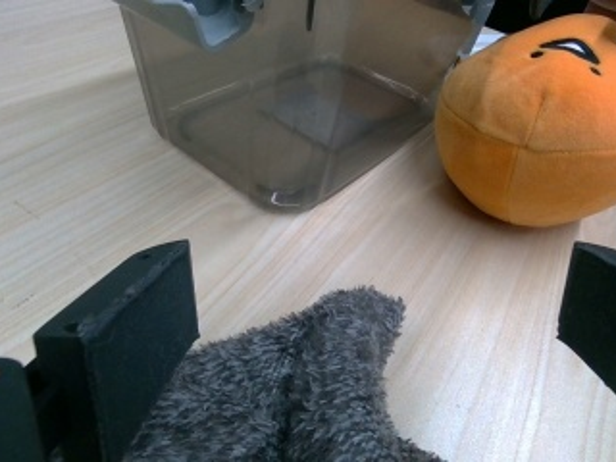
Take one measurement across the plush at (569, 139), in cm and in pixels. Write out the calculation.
Physical span ≈ 9.9 cm
Edges: (534, 26), (592, 213)
Span in pixels = √((592 − 534)² + (213 − 26)²) = 196 px
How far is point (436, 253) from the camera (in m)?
0.229
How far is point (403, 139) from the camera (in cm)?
29.1
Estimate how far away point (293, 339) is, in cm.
16.2
